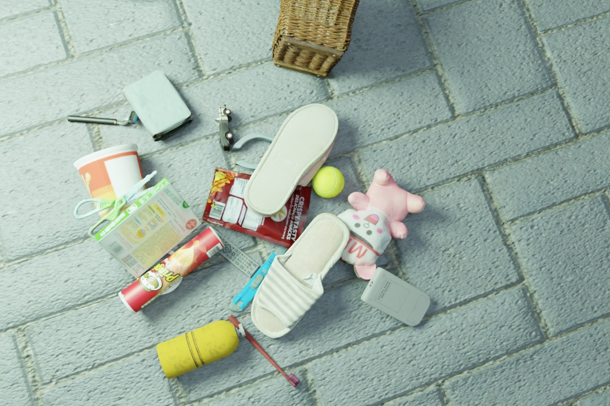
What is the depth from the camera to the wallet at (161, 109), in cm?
106.6
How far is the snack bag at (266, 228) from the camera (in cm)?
104.5
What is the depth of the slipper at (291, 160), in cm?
103.9
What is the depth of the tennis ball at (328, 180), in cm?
106.0
